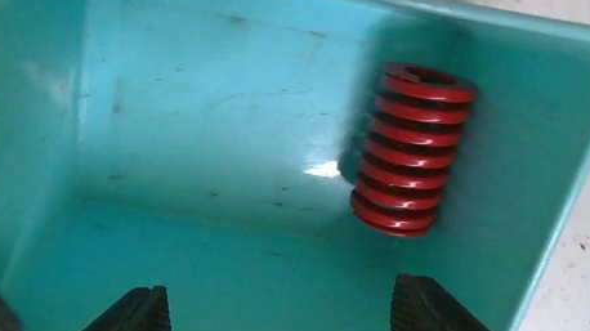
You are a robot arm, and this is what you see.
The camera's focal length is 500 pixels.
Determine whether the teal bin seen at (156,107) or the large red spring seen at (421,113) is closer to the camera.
large red spring
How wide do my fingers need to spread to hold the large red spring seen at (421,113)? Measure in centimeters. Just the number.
2.7
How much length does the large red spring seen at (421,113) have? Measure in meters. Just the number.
0.054
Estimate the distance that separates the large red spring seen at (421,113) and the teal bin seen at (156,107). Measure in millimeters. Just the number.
90
